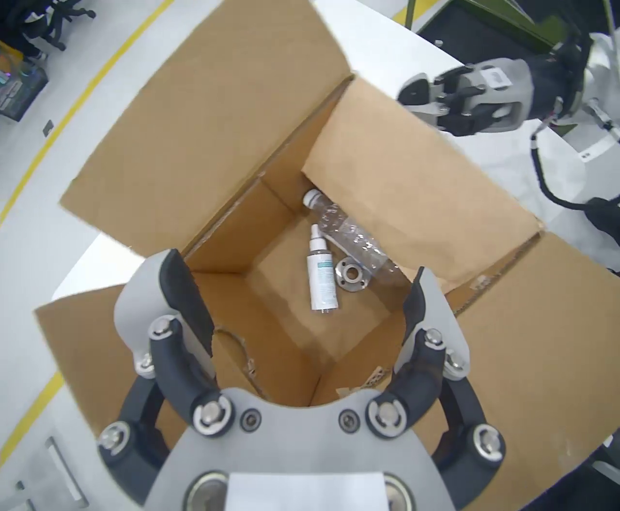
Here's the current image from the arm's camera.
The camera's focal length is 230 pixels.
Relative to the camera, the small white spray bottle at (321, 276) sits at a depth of 347 mm.
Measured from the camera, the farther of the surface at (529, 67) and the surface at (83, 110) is the surface at (83, 110).
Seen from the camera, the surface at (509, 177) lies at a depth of 336 mm.
